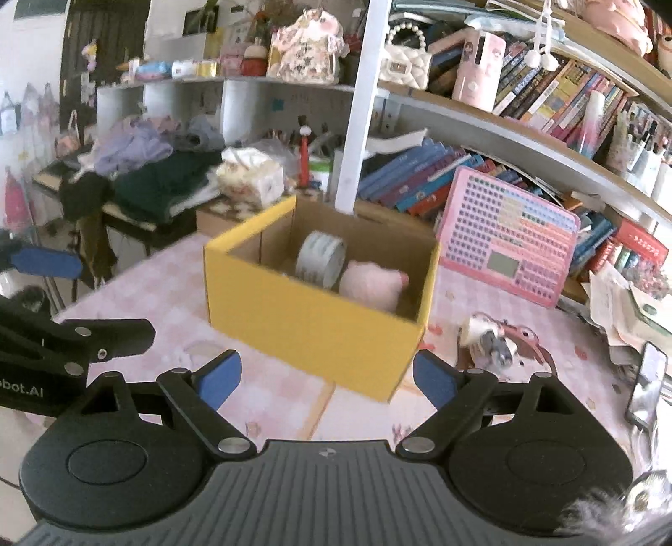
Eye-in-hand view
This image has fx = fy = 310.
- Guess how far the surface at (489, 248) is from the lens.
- 58.4 centimeters
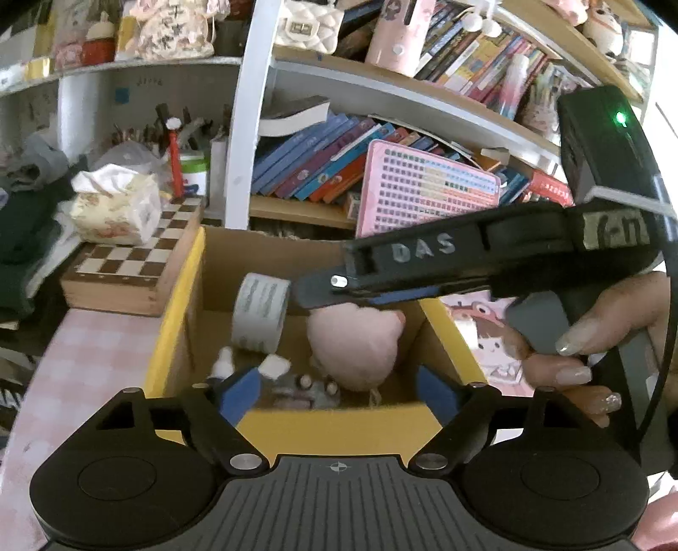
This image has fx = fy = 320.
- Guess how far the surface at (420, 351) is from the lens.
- 31.4 centimeters
